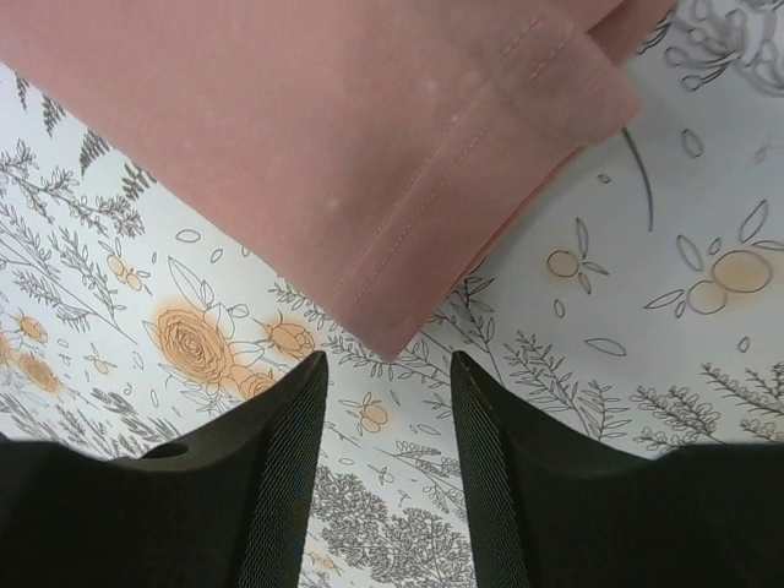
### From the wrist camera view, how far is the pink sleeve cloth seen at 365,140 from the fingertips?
6.5 cm.

